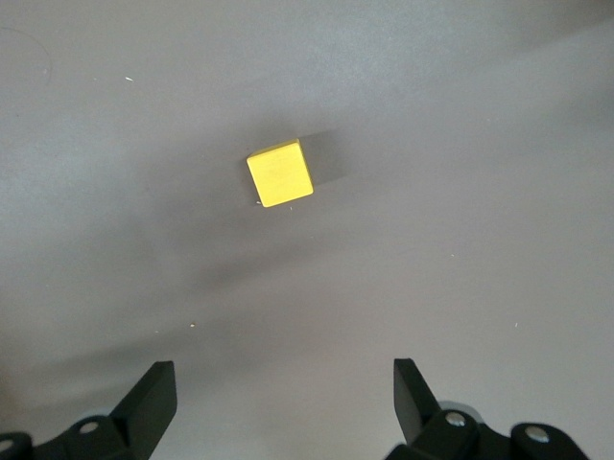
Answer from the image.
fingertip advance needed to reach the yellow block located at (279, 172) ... 0.192m
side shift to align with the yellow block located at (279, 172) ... left 0.015m
